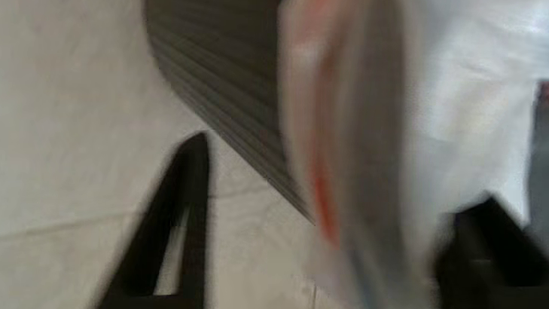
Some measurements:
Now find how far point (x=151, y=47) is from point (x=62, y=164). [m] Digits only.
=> 0.102
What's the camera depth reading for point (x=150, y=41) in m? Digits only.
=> 0.339
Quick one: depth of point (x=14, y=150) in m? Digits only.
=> 0.322
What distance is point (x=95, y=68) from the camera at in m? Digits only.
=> 0.333
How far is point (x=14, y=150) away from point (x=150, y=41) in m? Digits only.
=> 0.116
